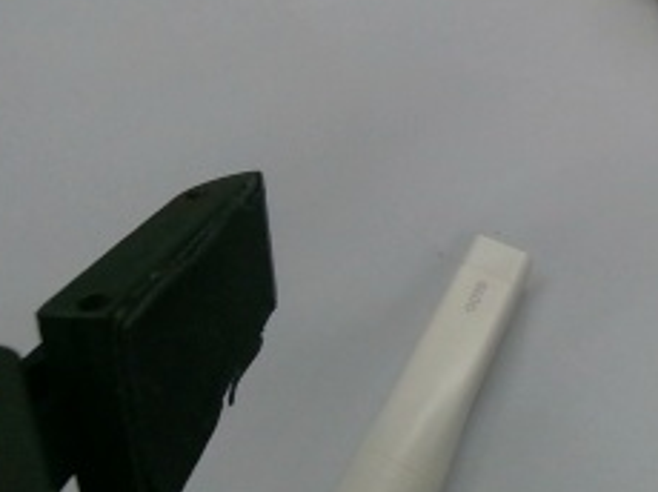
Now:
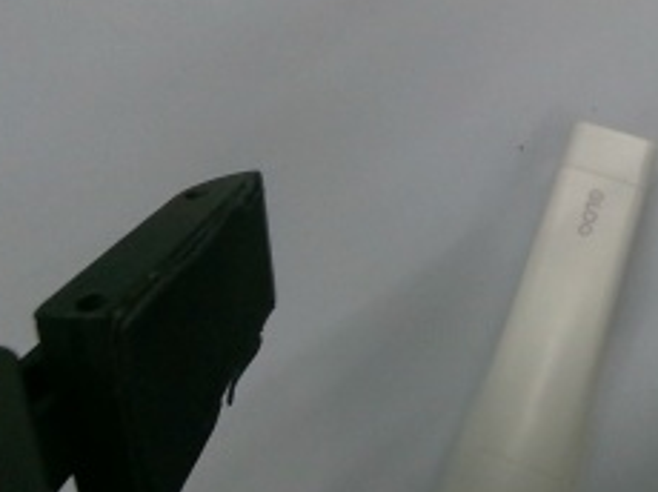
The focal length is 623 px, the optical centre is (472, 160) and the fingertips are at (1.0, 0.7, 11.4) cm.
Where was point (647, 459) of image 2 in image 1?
[503, 491]
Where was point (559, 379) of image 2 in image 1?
[443, 409]
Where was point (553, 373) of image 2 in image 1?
[439, 403]
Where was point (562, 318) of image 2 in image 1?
[448, 365]
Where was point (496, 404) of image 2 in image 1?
[392, 417]
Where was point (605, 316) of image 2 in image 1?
[477, 369]
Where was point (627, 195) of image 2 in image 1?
[506, 288]
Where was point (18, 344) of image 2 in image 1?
[20, 344]
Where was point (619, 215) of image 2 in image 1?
[497, 301]
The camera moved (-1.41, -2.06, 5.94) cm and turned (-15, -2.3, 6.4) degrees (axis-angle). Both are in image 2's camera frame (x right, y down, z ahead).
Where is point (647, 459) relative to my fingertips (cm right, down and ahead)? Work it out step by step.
Same point in image 1: (503, 491)
Lens distortion: small
Corrected for the turn = (503, 491) rotated by (15, 2.3, -6.4) degrees = (549, 299)
Parallax in y = 299 - 459 = -160 px
Pixels from centre = 299 - 160 = 139 px
Depth = (focal length × move down - pixels from centre × move ahead) / parallax = (623 × (-2.06) - 139 × 5.94) / (-160) = (-1283.38 - 825.66) / (-160) = -2109.04 / (-160) = 13.2 cm
Right of the camera = (x - centre x) × depth / focal length = (647 - 472) × 13.2 / 623 = 3.7 cm
Down from the camera = (y - centre y) × depth / focal length = (459 - 160) × 13.2 / 623 = 6.3 cm
From the fingertips = (right, down, depth) - fingertips = (3.7, 6.3, 13.2) - (1.0, 0.7, 11.4) = (2.7, 5.6, 1.8) cm
Between the fingers? no
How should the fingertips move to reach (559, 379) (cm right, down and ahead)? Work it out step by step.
Same point in image 1: (443, 409)
Lens distortion: small
Corrected for the turn = (443, 409) rotated by (15, 2.3, -6.4) degrees = (487, 235)
Parallax in y = 235 - 379 = -144 px
Pixels from centre = 235 - 160 = 75 px
Depth = (focal length × move down - pixels from centre × move ahead) / parallax = (623 × (-2.06) - 75 × 5.94) / (-144) = (-1283.38 - 445.5) / (-144) = -1728.88 / (-144) = 12.0 cm
Right of the camera = (x - centre x) × depth / focal length = (559 - 472) × 12.0 / 623 = 1.7 cm
Down from the camera = (y - centre y) × depth / focal length = (379 - 160) × 12.0 / 623 = 4.2 cm
From the fingertips = (right, down, depth) - fingertips = (1.7, 4.2, 12.0) - (1.0, 0.7, 11.4) = (0.7, 3.5, 0.6) cm
Between the fingers? no
